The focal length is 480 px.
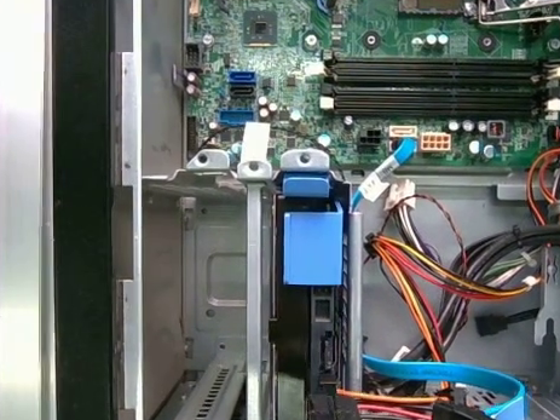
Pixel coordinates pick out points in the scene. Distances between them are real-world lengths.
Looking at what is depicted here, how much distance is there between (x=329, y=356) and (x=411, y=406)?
34 mm

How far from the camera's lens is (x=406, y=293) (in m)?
0.249

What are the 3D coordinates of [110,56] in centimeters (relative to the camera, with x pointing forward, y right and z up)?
(16.2, -5.5, 5.0)

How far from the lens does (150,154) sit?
0.255m

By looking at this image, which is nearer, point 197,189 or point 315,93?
point 197,189

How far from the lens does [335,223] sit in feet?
0.562

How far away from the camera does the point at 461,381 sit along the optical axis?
0.200 meters

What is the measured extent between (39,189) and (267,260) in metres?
0.228

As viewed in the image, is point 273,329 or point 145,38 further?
point 145,38

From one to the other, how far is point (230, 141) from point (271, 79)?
0.047 m

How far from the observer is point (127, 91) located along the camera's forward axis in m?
0.165

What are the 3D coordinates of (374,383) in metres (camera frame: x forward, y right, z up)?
(0.255, 0.052, -0.094)

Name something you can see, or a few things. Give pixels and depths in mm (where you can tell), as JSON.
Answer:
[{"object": "disk", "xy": [313, 300], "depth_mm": 175}, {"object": "flat blue ribbon cable", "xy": [450, 375]}, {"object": "green motherboard", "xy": [402, 45], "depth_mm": 309}]

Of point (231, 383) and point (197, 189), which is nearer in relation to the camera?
point (197, 189)

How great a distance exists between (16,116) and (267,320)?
0.849ft

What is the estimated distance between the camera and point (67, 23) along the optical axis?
160 millimetres

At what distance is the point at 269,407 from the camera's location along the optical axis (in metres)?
0.181

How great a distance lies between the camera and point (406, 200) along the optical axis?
0.990ft
